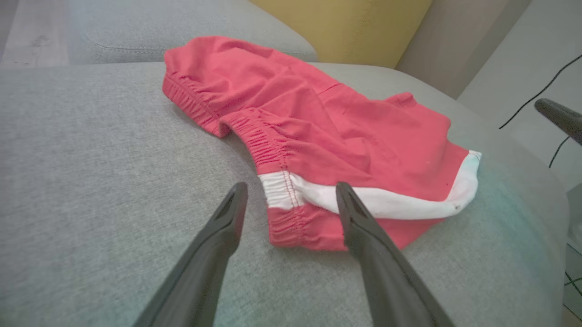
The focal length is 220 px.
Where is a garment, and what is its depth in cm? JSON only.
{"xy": [324, 136], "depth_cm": 15.9}
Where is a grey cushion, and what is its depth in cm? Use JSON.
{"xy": [124, 31], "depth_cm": 37.0}
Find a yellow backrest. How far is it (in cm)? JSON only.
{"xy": [358, 31], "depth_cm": 59.2}
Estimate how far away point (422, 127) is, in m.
0.258
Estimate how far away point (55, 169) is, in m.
0.125
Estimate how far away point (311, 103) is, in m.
0.179
